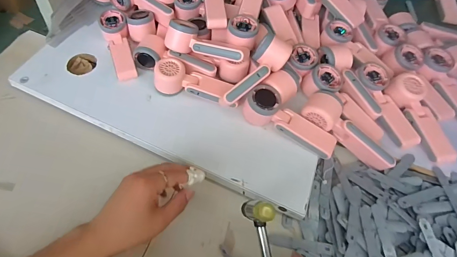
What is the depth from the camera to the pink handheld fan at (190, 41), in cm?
58.1
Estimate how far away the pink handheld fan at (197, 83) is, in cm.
56.2
